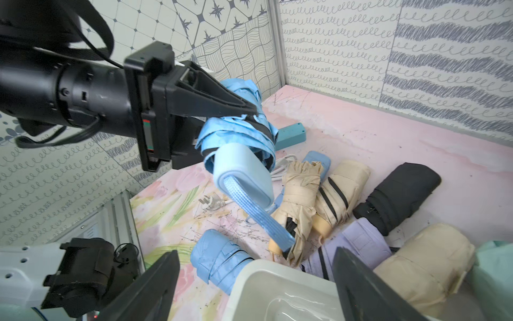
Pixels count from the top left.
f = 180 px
In the left-right direction, the beige umbrella seen at column 294, row 213 is displaced from the claw by 6.9 cm right.
The axial distance from the jaws to the beige umbrella seen at column 294, row 213 is 17.7 cm.
